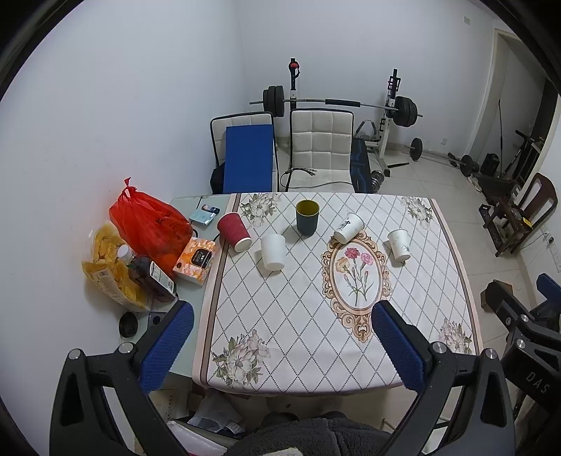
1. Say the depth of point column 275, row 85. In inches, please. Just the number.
75.6
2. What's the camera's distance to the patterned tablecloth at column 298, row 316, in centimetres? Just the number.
57.2
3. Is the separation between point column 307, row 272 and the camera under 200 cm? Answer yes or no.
yes
